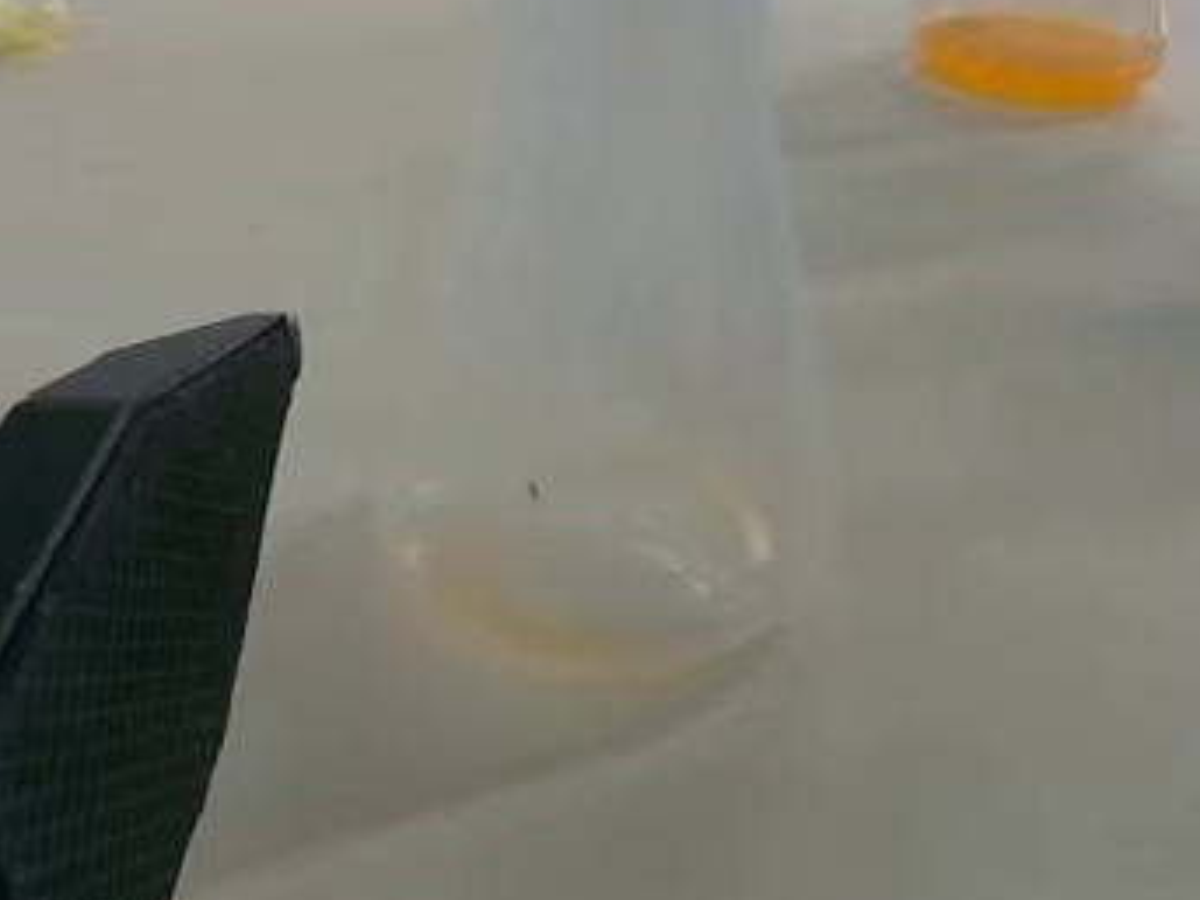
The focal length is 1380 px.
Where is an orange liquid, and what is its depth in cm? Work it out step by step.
Position in the image: (1005, 61)
Opposite edges: (920, 53), (1153, 74)
Apparent size = sqrt((1153 - 920)^2 + (74 - 53)^2) = 234 px
True size: about 8.4 cm
Distance = focal length * true size / apparent size = 1380 * 8.4 / 234 = 49.5 cm
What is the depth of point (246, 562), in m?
0.09
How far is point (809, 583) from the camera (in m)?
0.25
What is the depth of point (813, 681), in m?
0.22
